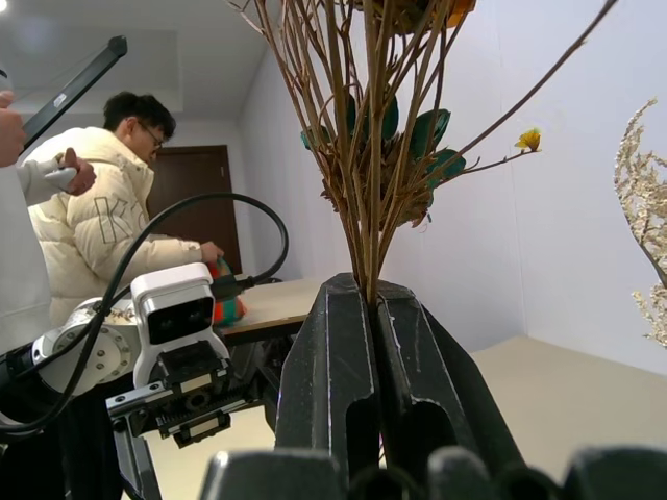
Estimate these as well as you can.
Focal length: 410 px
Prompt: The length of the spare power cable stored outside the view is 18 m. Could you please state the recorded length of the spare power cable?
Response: The spare power cable is recorded as 18 m long.

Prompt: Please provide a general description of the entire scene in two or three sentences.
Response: A black gripper in the foreground holds a bundle of dry, thin brown stems bearing some green and yellow parts, in a room with pale walls. On the left, a person wearing glasses and a padded coat stands near a table, with another person partly visible at the edge. A white and black robotic device with a looping black cable is also visible on the left.

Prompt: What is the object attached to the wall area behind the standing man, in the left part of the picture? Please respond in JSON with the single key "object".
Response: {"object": "brown door"}

Prompt: The pale jacket at [95, 239] vs the spot at pixel [368, 278]: is the first one nearer the camera?
Response: no

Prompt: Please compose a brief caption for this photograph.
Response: A robotic gripper holds a bunch of dried stems while people stand in the background.

Prompt: distance camera the spot at pixel [355, 376]
Report lengths in cm. Leave out the unit.
Response: 6.1

